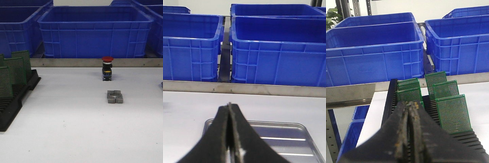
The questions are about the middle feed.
How far in the gripper's pointing direction does the tray seen at <283, 137> lie beyond the fingertips (centimetres)? Just the number. Answer: 23.8
What lateral offset do the fingertips have to make up to be aligned with the tray seen at <283, 137> (centimetres)? Answer: right by 12.4
